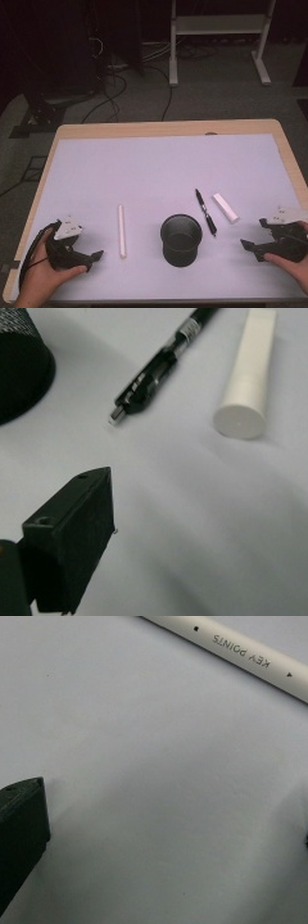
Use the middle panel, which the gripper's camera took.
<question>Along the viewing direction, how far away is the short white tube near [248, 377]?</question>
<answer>about 0.142m</answer>
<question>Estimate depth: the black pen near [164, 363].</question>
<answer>about 0.176m</answer>
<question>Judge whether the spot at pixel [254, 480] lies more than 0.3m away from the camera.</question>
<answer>no</answer>
